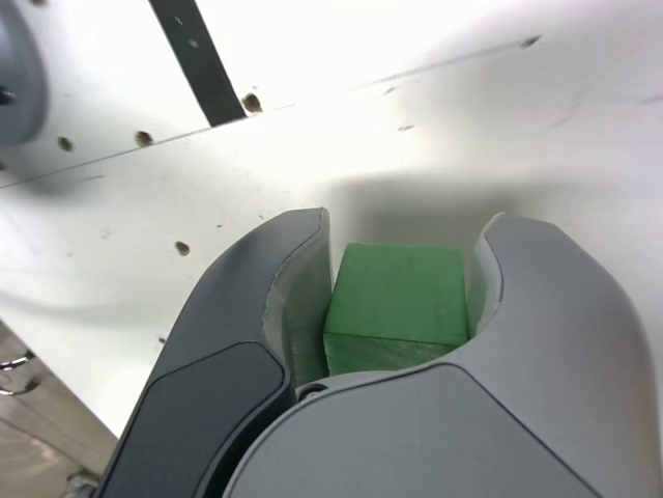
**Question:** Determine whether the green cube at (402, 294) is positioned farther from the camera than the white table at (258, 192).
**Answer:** nope

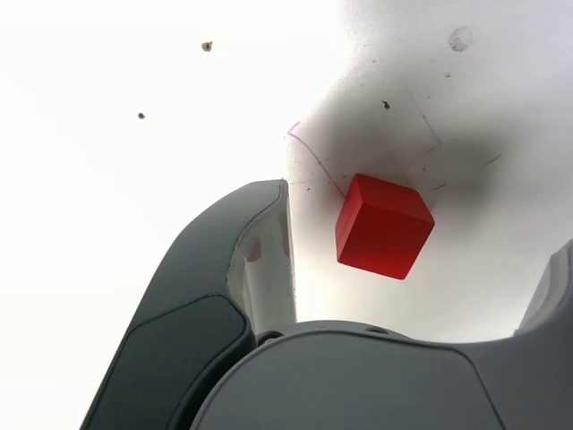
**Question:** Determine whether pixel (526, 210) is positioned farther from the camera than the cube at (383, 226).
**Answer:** yep

